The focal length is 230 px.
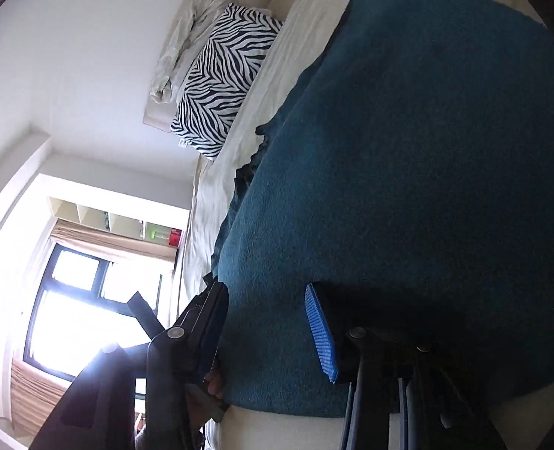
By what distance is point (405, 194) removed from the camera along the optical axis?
95 millimetres

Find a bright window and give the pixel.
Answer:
(79, 306)

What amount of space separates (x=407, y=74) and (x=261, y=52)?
25.63 inches

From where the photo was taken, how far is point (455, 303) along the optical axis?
0.065 meters

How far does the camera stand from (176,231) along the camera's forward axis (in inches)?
97.95

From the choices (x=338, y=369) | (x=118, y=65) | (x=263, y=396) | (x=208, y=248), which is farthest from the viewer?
(x=118, y=65)

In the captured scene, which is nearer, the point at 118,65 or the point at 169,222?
the point at 118,65

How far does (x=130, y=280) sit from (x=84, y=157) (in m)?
1.583

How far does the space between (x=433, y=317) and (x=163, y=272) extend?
9.440 ft

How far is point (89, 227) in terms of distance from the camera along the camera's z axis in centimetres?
215.4

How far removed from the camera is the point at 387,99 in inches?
4.34

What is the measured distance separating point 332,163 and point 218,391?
0.313 m

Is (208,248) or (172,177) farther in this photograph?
(172,177)

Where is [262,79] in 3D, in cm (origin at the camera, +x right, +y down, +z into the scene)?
(-3.1, -34.2, 46.7)

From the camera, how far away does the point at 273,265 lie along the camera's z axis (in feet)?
0.605

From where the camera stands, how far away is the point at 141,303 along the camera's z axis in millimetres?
281

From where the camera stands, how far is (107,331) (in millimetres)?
1836

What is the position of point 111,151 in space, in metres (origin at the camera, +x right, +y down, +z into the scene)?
(-1.729, -0.786, 1.890)
